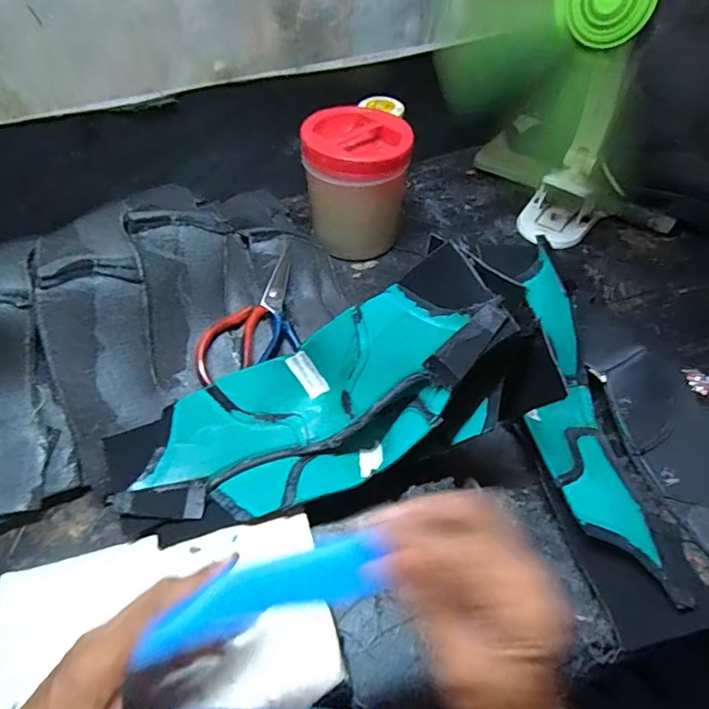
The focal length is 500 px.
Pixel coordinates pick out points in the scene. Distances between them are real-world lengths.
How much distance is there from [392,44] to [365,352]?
1.593 ft

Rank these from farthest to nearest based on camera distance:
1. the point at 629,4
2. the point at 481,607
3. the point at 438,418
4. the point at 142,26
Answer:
1. the point at 142,26
2. the point at 629,4
3. the point at 438,418
4. the point at 481,607

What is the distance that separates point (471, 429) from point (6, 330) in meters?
0.379

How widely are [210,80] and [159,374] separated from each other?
14.62 inches

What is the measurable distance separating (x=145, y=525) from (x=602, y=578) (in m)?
0.348

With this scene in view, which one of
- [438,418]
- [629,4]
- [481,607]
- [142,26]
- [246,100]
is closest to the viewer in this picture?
[481,607]

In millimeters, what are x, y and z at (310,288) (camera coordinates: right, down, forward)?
(-49, -74, 553)

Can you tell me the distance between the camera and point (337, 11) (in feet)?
1.973

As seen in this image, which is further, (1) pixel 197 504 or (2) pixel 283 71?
(2) pixel 283 71

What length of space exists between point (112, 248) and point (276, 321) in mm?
159

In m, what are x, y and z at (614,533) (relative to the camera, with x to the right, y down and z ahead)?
(0.199, 0.137, 0.380)

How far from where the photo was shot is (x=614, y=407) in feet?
1.488

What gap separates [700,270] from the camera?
0.608 m

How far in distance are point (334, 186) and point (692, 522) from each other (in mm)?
471

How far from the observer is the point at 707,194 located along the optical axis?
2.071ft

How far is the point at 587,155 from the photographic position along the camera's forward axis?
598 mm

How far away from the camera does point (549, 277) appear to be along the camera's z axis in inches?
18.38

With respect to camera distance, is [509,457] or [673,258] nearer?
[509,457]

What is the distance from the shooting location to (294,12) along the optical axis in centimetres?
58.2

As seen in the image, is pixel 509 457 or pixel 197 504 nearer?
pixel 197 504

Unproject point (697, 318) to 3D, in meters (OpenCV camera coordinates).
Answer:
(0.386, -0.041, 0.560)

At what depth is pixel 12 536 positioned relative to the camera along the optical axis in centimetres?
39.7

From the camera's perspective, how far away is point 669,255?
0.627m
